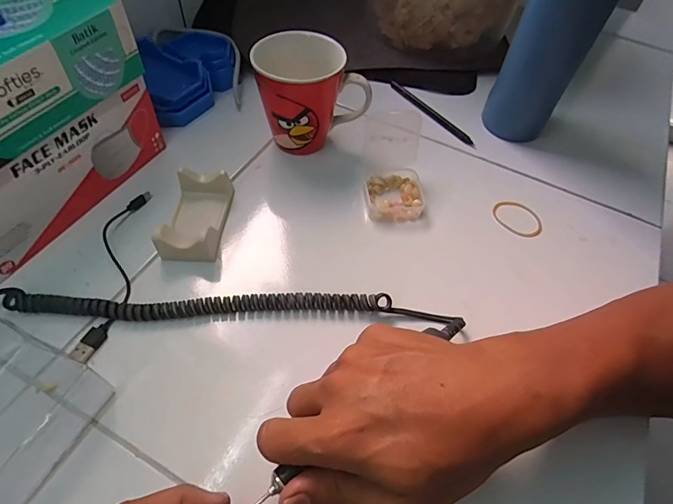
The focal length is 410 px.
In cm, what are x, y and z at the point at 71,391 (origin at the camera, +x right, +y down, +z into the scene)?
(-18.6, 9.8, 28.9)

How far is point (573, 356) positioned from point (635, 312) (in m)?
0.077

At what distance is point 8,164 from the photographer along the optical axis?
0.302m

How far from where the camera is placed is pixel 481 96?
533mm

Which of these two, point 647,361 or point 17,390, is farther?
point 17,390

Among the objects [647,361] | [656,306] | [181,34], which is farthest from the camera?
[181,34]

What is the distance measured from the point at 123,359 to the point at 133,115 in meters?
0.221

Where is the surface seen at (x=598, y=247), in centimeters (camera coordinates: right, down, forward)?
(25.5, -0.5, 40.2)

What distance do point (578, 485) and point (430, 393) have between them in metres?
0.188

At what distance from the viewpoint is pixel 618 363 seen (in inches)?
9.16

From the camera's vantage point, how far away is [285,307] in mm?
331

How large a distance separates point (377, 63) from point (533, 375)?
0.457 metres

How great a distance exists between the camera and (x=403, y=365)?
230mm

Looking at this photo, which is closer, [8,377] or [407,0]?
[8,377]

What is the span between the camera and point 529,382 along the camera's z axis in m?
0.219

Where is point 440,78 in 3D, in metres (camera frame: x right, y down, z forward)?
(0.133, -0.223, 0.529)

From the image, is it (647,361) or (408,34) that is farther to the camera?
(408,34)

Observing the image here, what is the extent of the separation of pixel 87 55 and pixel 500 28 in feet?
1.680

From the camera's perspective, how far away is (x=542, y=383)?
0.218 metres

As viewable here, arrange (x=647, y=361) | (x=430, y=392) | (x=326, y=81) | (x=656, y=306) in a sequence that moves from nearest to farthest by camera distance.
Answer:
(x=430, y=392), (x=647, y=361), (x=656, y=306), (x=326, y=81)

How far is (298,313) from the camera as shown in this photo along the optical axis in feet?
1.095

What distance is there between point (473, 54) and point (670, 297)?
16.71 inches

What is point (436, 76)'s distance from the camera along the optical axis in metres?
0.528
